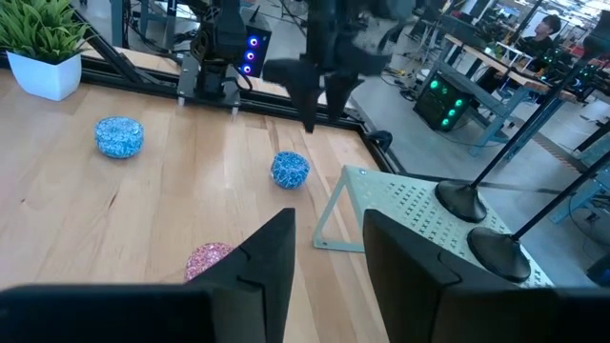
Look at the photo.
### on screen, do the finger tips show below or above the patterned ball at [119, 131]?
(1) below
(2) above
1

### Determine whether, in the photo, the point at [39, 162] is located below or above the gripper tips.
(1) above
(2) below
1

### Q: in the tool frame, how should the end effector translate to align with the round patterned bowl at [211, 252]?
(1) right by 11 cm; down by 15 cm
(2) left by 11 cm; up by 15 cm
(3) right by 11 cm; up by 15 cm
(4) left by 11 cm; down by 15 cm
4

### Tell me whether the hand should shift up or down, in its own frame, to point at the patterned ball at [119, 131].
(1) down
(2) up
1

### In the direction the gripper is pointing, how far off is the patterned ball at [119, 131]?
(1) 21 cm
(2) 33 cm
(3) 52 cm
2

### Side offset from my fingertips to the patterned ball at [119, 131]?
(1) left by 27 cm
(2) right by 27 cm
1

